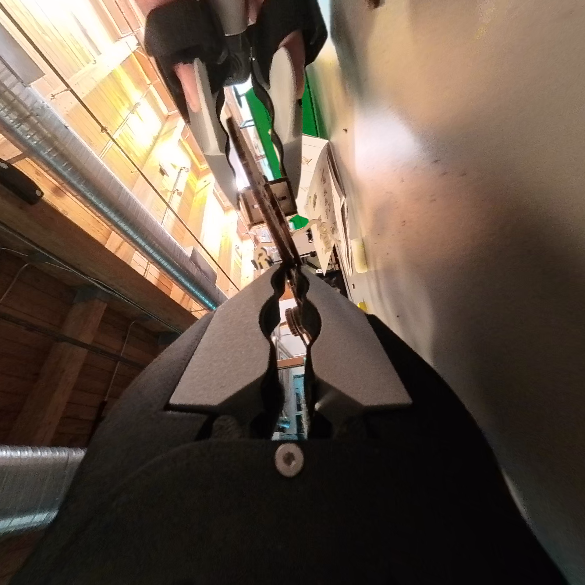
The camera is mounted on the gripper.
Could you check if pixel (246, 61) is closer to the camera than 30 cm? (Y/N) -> Y
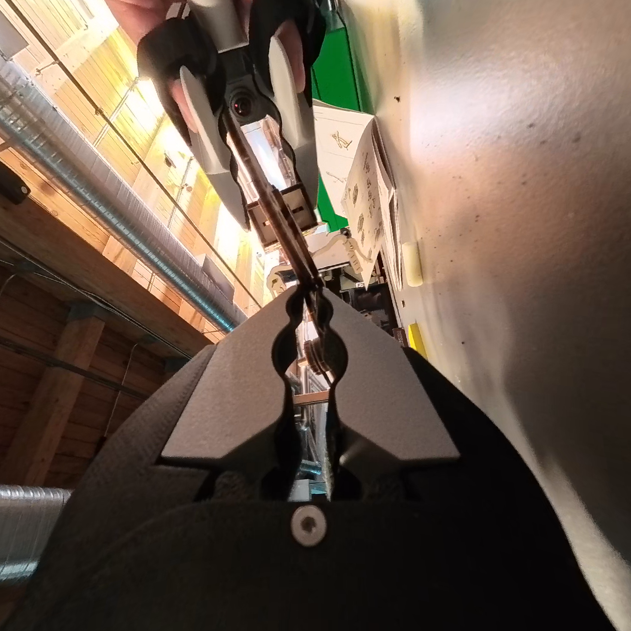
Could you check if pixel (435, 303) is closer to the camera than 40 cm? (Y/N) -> Y
